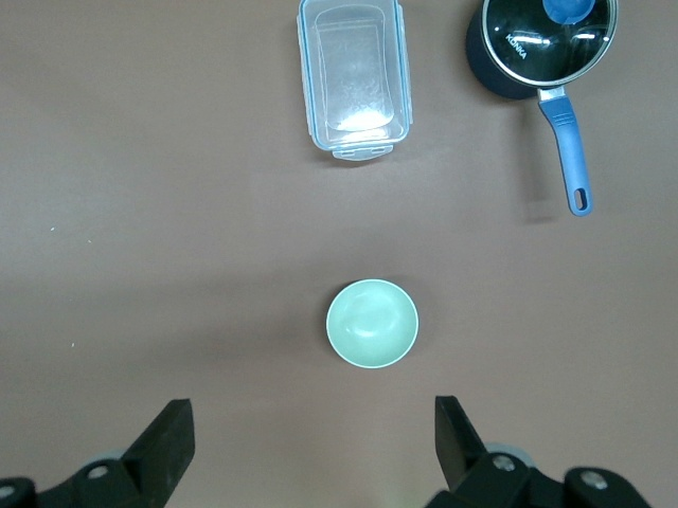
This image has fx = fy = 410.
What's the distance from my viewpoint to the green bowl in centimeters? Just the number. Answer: 64.2
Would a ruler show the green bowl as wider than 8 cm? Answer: yes
